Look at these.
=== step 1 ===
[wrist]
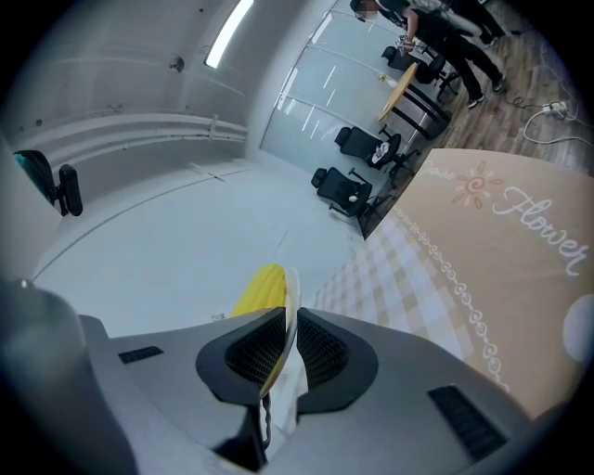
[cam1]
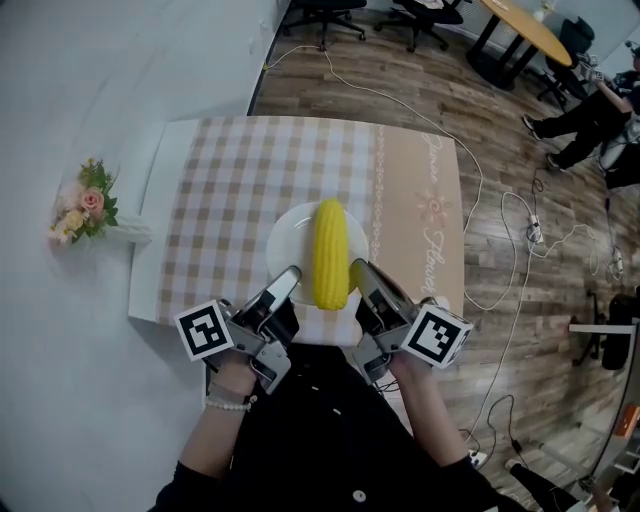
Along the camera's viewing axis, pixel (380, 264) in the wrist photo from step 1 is 35.1 cm out.
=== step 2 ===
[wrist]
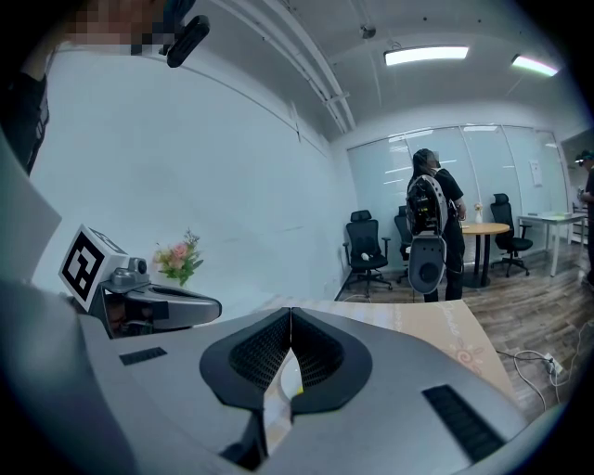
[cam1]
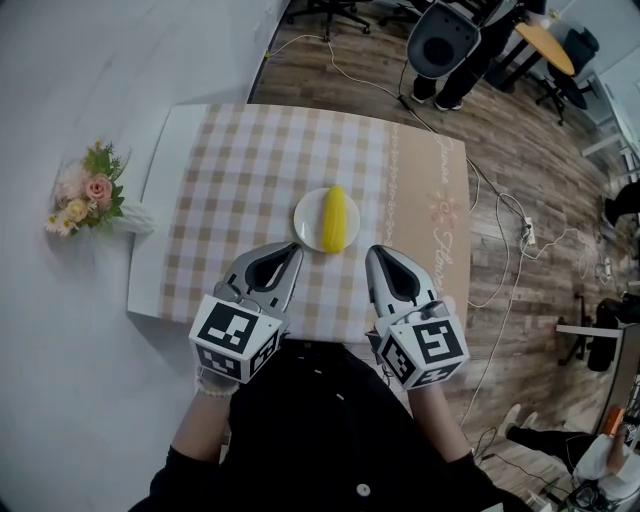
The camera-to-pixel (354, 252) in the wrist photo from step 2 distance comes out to 185.5 cm.
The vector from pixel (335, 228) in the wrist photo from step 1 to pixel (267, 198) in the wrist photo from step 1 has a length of 81.7 cm.
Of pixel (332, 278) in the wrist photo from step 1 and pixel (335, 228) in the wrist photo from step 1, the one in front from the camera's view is pixel (332, 278) in the wrist photo from step 1.
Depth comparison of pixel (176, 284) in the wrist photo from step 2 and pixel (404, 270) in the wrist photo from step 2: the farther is pixel (404, 270) in the wrist photo from step 2.
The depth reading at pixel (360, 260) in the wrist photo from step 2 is 169.0 cm.
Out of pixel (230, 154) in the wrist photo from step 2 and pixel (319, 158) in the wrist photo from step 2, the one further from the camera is pixel (319, 158) in the wrist photo from step 2.
